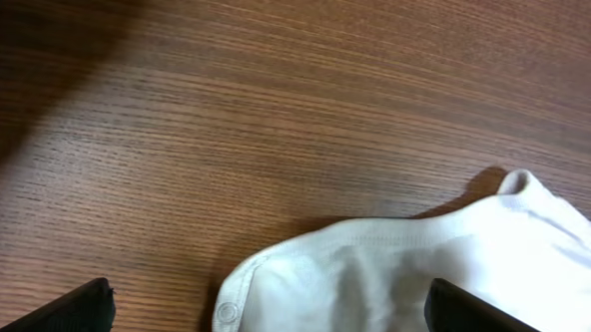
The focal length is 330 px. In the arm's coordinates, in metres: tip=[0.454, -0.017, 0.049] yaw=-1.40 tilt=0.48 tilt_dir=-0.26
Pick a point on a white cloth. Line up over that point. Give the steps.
White cloth: pixel (321, 299)
Where the gripper would land: (243, 247)
Gap right in the picture ≈ 0.040 m
Gap up in the picture ≈ -0.028 m
Picture right, in the arm's axes = (cos(yaw), sin(yaw)) = (cos(-1.40), sin(-1.40)) = (0.170, -0.985)
Picture up, in the arm's axes = (-sin(yaw), cos(yaw)) = (0.985, 0.170)
Move = gap right × picture right + gap up × picture up = 0.040 × (0.170, -0.985) + (-0.028) × (0.985, 0.170) = (-0.021, -0.044) m
Target = tip + move = (0.454, -0.017) + (-0.021, -0.044) = (0.433, -0.061) m
Length of the move = √((-0.021)² + (-0.044)²) = 0.049 m
Lined up before moving (within 0.02 m)? 0.049 ≥ 0.02, so no
